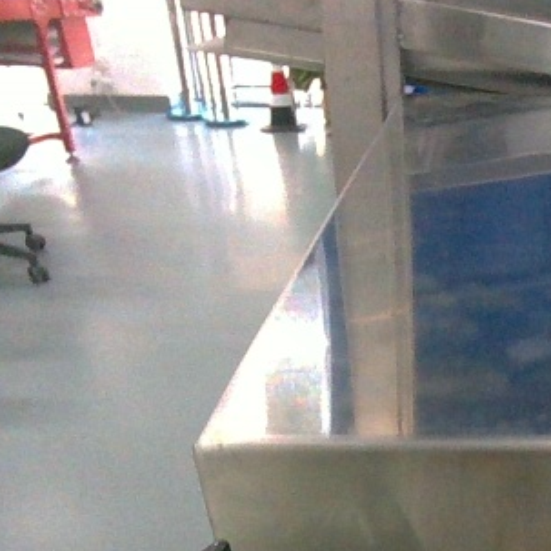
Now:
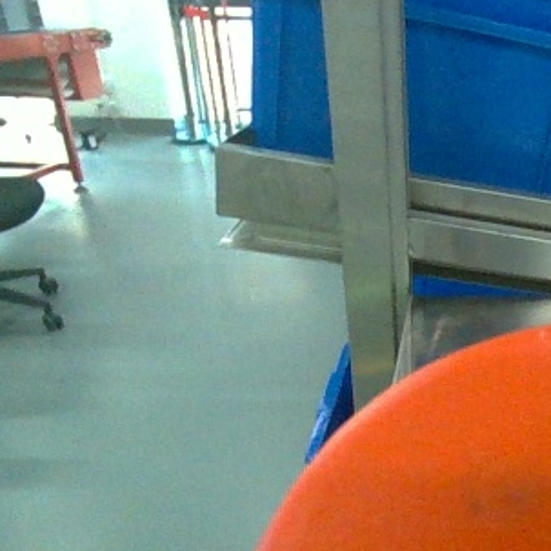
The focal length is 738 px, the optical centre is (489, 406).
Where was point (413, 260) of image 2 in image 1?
[405, 54]
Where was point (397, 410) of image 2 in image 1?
moved
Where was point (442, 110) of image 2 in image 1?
out of view
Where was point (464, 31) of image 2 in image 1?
out of view
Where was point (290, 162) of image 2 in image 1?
out of view
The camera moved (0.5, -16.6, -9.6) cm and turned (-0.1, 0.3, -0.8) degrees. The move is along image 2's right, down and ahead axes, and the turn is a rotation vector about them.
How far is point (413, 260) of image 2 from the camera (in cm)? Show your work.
Match in image 1: (405, 54)
Lens distortion: small
With the camera's turn undone = (405, 54) rotated by (0.1, -0.3, 0.8) degrees = (406, 51)
Disparity in y = 51 - 260 = -209 px
Pixels from centre = 51 - 406 = -355 px
Depth = (focal length * move down - pixels from centre * move ahead) / disparity = (738 * (-16.6) - (-355) * (-9.6)) / (-209) = (-12250.8 - 3408) / (-209) = -15658.8 / (-209) = 74.9 cm
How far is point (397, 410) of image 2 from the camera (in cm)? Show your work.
Match in image 1: it moved, so can't triangulate
Depth by eye ≈ 7.7 cm
